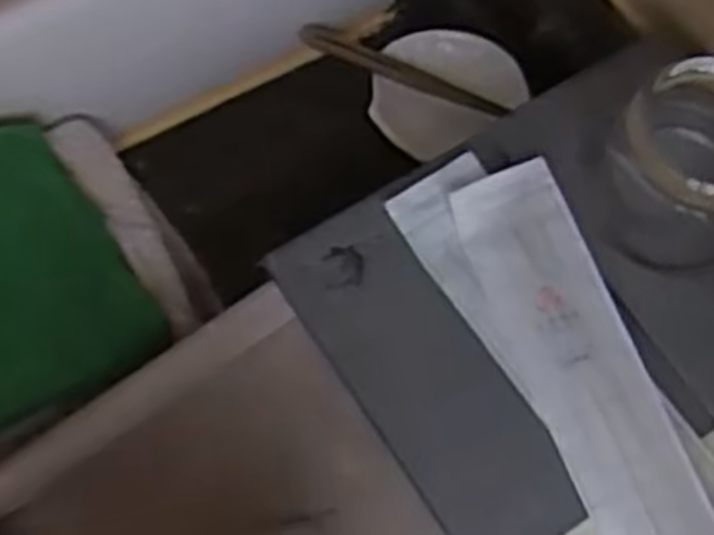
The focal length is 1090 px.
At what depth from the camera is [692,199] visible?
1.436ft

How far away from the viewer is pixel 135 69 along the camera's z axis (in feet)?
2.06

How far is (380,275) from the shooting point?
0.49 metres

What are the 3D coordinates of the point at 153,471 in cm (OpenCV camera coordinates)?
(-9.4, 9.5, 51.2)

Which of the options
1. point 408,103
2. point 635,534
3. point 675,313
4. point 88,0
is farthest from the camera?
point 408,103

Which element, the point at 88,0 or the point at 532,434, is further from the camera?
the point at 88,0

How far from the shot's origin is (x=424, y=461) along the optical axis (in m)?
0.46

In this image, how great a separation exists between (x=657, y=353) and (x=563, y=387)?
0.162 feet

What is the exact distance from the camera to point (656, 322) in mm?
477

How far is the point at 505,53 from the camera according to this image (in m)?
0.67

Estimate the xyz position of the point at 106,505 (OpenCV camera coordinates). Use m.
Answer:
(-0.113, 0.108, 0.501)

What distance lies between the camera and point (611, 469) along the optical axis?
437 mm

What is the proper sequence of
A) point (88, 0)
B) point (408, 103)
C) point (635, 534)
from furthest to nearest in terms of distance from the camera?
point (408, 103) > point (88, 0) > point (635, 534)

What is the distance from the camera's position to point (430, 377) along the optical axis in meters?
0.47

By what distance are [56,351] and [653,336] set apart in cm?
27.2

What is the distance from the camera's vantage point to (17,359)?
50.5 cm

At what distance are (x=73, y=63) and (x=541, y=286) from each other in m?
0.28

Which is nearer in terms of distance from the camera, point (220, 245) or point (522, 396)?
point (522, 396)

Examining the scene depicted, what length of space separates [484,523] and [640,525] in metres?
0.06

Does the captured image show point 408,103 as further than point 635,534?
Yes

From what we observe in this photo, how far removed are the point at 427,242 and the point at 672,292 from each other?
4.37 inches

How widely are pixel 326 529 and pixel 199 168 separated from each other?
0.871 feet

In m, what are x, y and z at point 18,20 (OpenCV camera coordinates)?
(-0.168, -0.123, 0.554)
